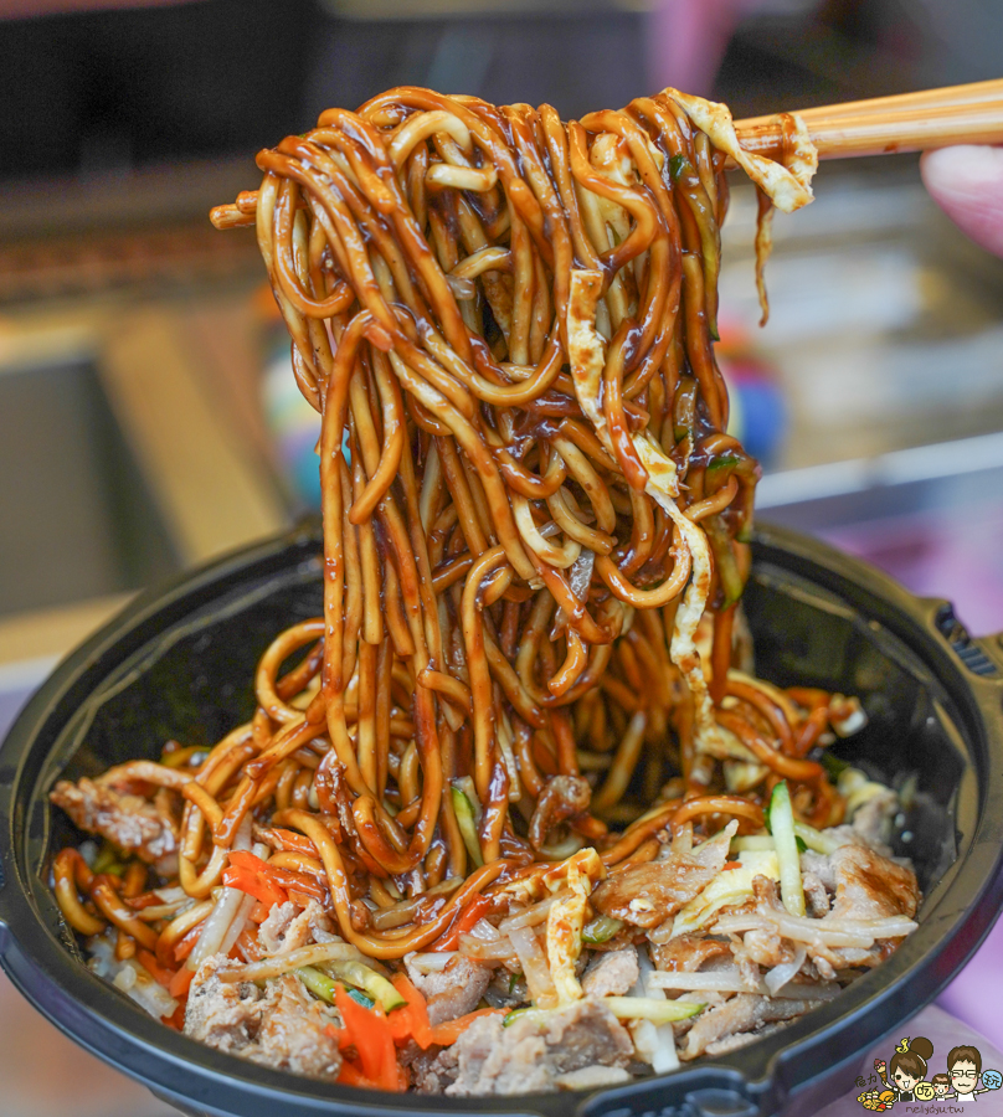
(1) Identify whichever of the shredded cucumber located at column 786, row 849 and the sliced pork located at column 531, row 1051 lies farther from the camera.
Solution: shredded cucumber
(2) Judging by the image, how wide do you think the shredded cucumber located at column 786, row 849 is? Answer in cm.
Solution: 0.4
